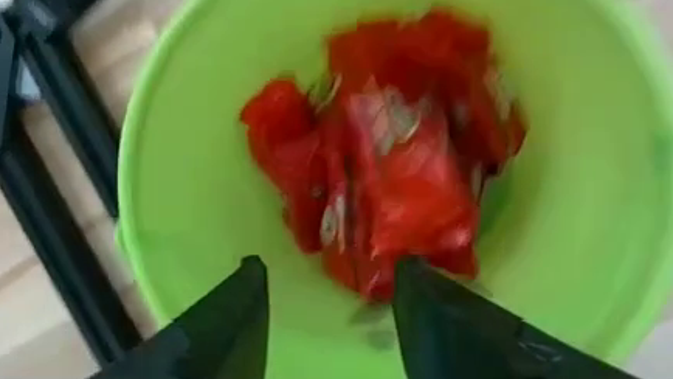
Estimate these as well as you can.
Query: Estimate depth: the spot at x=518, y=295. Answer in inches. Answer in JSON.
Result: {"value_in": 7.0}
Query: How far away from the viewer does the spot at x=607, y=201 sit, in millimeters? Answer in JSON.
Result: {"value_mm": 144}
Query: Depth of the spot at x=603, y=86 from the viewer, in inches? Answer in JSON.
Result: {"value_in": 5.2}
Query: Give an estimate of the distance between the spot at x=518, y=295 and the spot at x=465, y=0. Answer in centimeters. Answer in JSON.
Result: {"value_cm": 9.8}
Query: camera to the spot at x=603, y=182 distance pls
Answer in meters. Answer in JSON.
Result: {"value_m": 0.145}
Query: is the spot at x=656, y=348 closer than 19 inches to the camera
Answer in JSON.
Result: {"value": true}
